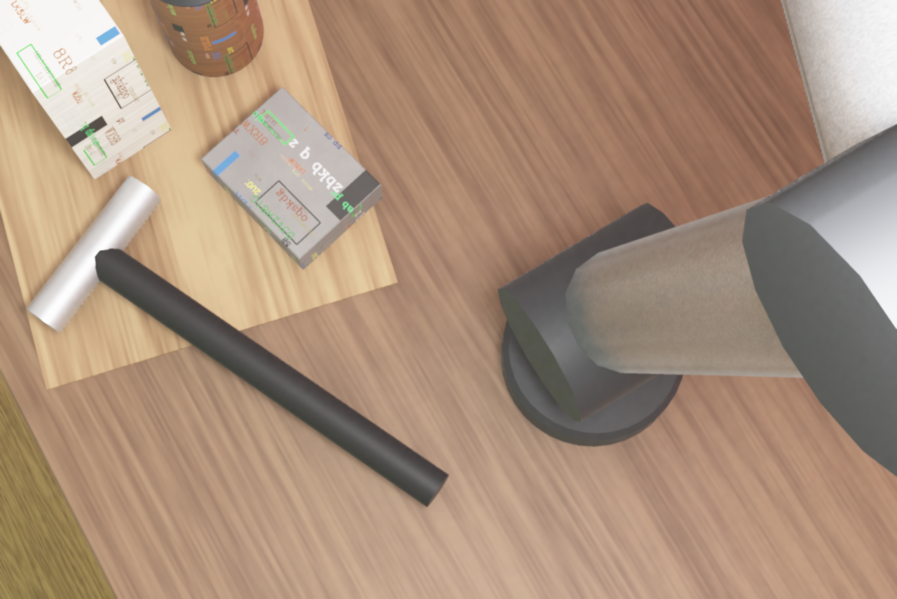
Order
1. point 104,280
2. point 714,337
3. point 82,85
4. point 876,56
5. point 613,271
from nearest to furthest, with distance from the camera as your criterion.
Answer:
point 876,56
point 714,337
point 613,271
point 82,85
point 104,280

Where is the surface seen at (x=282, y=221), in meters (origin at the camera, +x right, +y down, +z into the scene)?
(-0.108, -0.050, 0.999)

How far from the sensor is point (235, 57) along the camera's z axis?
1.029m

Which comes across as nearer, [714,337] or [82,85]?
[714,337]

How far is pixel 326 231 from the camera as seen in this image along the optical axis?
997mm

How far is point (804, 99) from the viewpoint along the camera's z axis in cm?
105.1

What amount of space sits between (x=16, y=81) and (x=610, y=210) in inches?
16.37

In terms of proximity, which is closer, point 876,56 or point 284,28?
point 876,56

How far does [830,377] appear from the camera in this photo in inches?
17.16

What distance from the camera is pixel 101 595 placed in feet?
5.916

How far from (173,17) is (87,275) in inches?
6.91

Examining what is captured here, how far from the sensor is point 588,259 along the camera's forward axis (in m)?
0.849

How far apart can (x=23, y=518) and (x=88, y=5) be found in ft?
3.505

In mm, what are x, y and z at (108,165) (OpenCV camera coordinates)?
(-228, -90, 1030)

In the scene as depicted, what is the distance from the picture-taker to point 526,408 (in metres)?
0.969

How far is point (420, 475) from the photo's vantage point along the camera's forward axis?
3.159 ft

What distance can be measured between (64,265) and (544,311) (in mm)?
344
